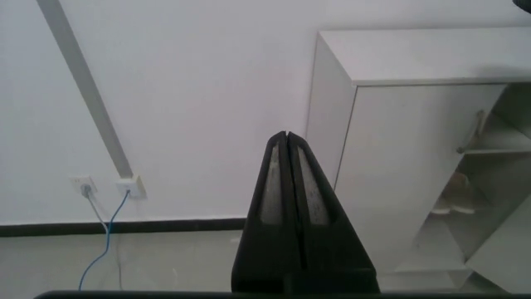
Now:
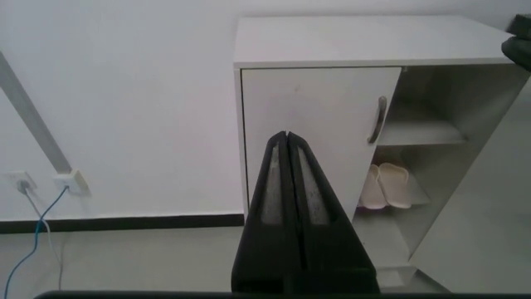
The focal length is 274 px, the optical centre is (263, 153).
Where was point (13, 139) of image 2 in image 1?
[85, 146]
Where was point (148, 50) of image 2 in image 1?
[225, 61]
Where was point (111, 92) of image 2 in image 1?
[184, 101]
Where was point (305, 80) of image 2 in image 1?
[414, 97]
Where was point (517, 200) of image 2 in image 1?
out of view
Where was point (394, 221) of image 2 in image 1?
[444, 224]
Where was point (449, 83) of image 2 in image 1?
[518, 92]
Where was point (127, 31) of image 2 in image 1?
[208, 43]
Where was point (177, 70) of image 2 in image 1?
[251, 80]
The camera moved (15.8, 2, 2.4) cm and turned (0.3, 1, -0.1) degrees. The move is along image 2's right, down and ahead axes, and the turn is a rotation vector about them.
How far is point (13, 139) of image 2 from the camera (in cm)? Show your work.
Match in image 1: (85, 146)
Lens distortion: small
Corrected for the turn = (85, 146) rotated by (-0.3, -1, 0.1) degrees = (78, 147)
Shift in x = 78 − 13 = 65 px
Pixels from centre = 78 − 263 = -185 px
Depth = (focal length × move right − pixels from centre × move ahead) ÷ shift = (274 × 15.8 − (-185) × 2.4) ÷ 65 = (4329.2 − (-444)) ÷ 65 = 4773.2 ÷ 65 = 73.4 cm
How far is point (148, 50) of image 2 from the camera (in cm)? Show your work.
Match in image 1: (225, 61)
Lens distortion: small
Corrected for the turn = (225, 61) rotated by (-0.3, -1, 0.1) degrees = (220, 62)
Shift in x = 220 − 148 = 72 px
Pixels from centre = 220 − 263 = -43 px
Depth = (focal length × move right − pixels from centre × move ahead) ÷ shift = (274 × 15.8 − (-43) × 2.4) ÷ 72 = (4329.2 − (-103.2)) ÷ 72 = 4432.4 ÷ 72 = 61.6 cm
